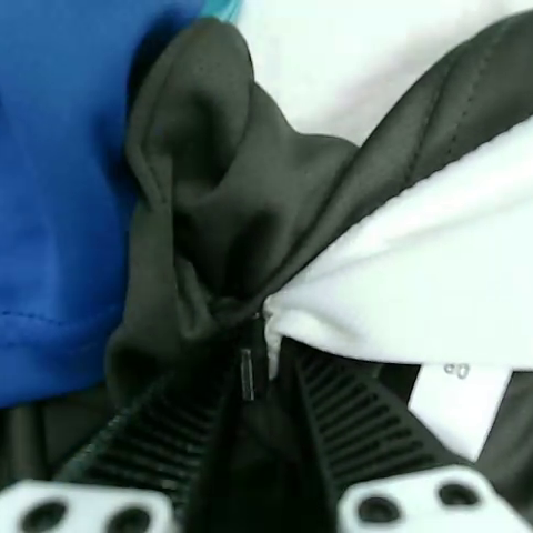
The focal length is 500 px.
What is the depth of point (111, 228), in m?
0.114
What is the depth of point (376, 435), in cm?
8.9
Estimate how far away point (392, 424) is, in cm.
9.1
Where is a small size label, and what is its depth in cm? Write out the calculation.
Location: (456, 399)
Edge pixels: (415, 386), (494, 416)
Size in pixels = sqrt((494 - 415)**2 + (416 - 386)**2) = 85 px
True size ~ 1.8 cm
Distance from the camera = focal length * true size / size in pixels = 500 * 1.8 / 85 = 10.6 cm
